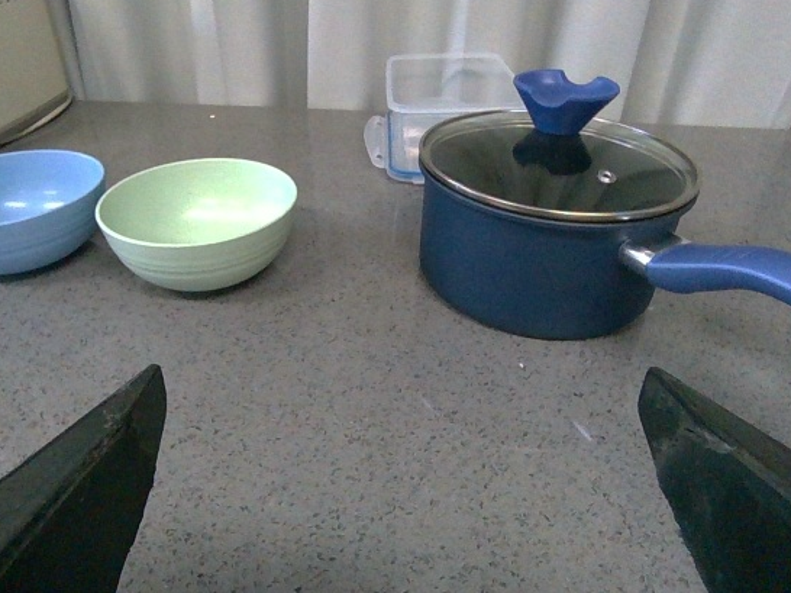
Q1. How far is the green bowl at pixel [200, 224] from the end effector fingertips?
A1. Roughly 36.5 cm.

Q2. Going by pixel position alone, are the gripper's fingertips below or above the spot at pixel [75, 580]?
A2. Above.

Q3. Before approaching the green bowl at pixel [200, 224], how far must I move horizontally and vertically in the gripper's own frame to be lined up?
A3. Left: 11.9 cm, then down: 13.4 cm.

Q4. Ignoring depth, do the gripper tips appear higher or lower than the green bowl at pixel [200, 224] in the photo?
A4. Lower.

